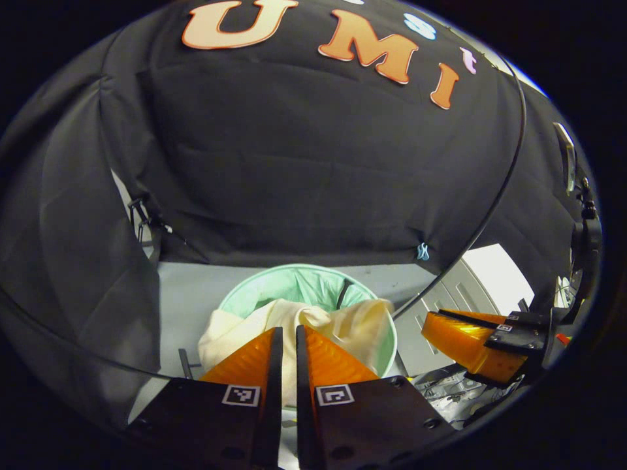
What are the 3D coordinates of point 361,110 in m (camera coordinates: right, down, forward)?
(0.160, -0.427, 0.521)

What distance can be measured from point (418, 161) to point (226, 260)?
0.963 meters

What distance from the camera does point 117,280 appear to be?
1.398ft

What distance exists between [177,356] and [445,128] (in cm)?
138.2

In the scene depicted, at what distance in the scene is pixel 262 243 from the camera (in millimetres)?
923

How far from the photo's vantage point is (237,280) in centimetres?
87.7

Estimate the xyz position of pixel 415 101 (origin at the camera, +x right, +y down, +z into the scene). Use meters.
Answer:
(0.364, -0.506, 0.504)

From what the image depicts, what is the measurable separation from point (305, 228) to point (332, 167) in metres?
0.330

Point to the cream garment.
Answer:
(353, 326)

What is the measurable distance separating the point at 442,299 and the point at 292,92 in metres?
0.860

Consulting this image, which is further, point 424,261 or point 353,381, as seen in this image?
point 424,261

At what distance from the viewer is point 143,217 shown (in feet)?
1.923

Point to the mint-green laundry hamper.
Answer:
[321,281]

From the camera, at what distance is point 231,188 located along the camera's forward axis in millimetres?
665

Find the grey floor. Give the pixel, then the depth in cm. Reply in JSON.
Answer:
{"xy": [184, 287], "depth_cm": 76.3}

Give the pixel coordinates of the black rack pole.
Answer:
(489,218)

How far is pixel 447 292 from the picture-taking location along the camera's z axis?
583 mm

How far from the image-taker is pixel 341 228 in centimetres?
92.9

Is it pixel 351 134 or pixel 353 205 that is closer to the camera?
pixel 351 134

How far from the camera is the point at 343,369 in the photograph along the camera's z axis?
0.083 m

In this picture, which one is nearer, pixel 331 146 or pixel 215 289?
pixel 331 146
